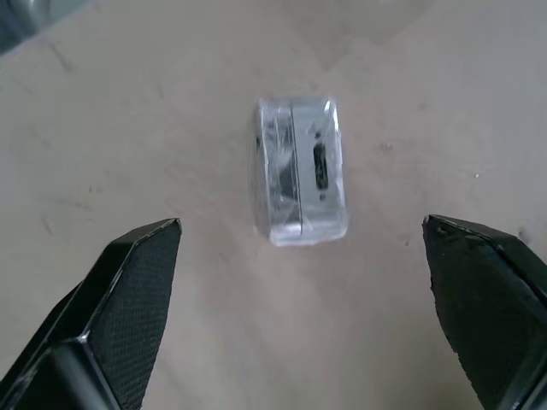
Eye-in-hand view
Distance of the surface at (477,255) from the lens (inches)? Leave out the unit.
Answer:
2.8
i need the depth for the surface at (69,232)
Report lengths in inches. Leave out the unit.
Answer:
5.1
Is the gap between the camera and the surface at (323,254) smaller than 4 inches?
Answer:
nope
